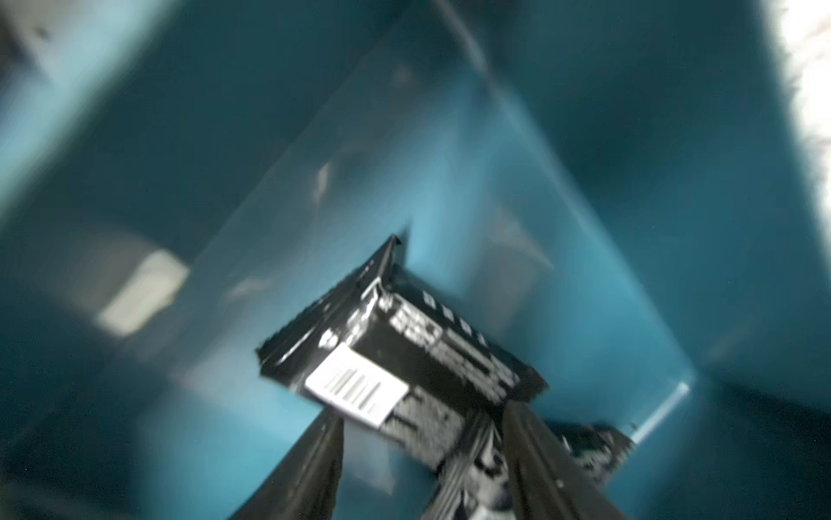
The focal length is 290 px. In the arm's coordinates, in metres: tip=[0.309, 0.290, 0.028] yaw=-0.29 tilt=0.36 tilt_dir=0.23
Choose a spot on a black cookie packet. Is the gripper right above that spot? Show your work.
Black cookie packet: at (405, 351)
Where the gripper would land: (416, 416)
Error right in the image: about -0.004 m
Error up in the image: about 0.023 m
Image right, in the arm's axes = (cos(yaw), sin(yaw)) = (cos(-0.29), sin(-0.29)) = (0.958, -0.286)
Image up, in the arm's axes = (-sin(yaw), cos(yaw)) = (0.286, 0.958)
Move = error right * image right + error up * image up = -0.004 * (0.958, -0.286) + 0.023 * (0.286, 0.958) = (0.003, 0.023) m
Target = tip + move = (0.309, 0.290) + (0.003, 0.023) = (0.312, 0.313) m
Distance to move = sqrt(0.003^2 + 0.023^2) = 0.023 m
Lined up (within 0.02 m)? 0.023 >= 0.02, so no
